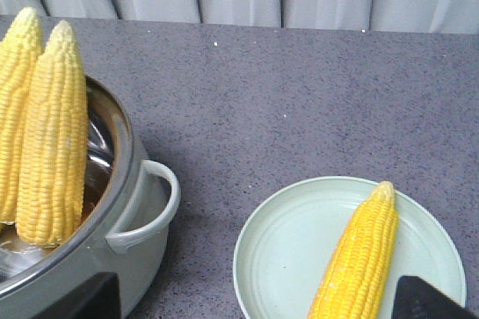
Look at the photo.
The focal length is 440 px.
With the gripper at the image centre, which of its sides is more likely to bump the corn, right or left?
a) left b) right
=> b
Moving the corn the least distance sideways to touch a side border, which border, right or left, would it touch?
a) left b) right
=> b
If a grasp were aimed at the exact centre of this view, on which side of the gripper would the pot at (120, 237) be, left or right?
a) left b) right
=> a
